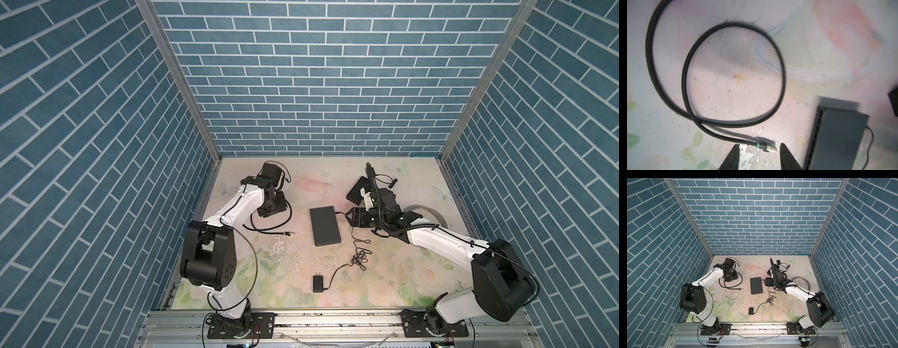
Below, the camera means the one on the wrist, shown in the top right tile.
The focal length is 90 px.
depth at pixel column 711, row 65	16.2 cm.
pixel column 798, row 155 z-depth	21.4 cm.
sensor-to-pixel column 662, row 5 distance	14.1 cm.
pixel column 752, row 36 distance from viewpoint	16.3 cm.
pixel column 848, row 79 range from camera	19.9 cm.
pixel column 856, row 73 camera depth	20.0 cm.
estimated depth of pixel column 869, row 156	24.4 cm.
